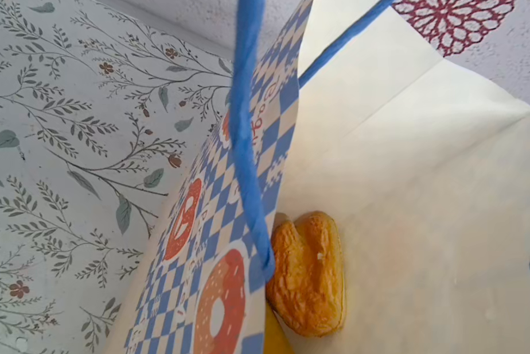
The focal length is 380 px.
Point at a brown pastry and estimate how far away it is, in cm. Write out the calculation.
Location: (307, 283)
Edge pixels: (300, 217), (308, 335)
Size in the image = sqrt((308 - 300)**2 + (335 - 217)**2) = 118 px
Actual size ~ 10.0 cm
Depth = focal length * actual size / size in the image = 380 * 10.0 / 118 = 32.2 cm
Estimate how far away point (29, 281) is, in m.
0.33
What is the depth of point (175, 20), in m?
0.55
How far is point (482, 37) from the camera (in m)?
0.54
